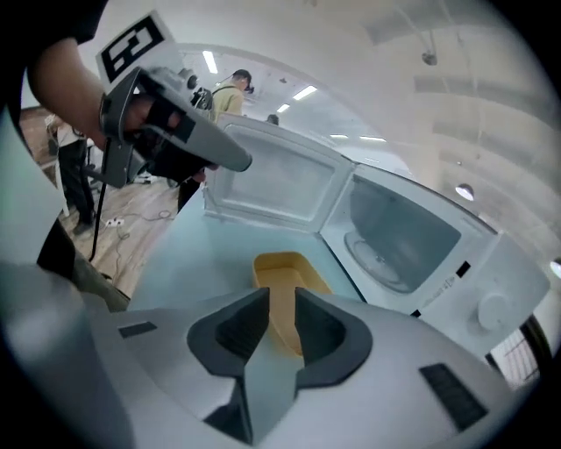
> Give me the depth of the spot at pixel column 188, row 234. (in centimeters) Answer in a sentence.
The spot at pixel column 188, row 234 sits 26 cm from the camera.
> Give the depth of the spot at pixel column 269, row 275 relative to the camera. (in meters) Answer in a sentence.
Looking through the camera, the spot at pixel column 269, row 275 is about 0.24 m away.
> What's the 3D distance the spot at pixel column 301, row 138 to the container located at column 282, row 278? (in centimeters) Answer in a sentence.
The segment joining the spot at pixel column 301, row 138 and the container located at column 282, row 278 has a length of 30 cm.
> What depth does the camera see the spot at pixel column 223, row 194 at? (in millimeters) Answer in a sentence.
From where the picture was taken, the spot at pixel column 223, row 194 is about 317 mm away.
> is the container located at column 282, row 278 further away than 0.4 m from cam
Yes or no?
No
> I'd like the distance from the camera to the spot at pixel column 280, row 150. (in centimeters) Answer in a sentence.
Seen from the camera, the spot at pixel column 280, row 150 lies at a depth of 28 cm.
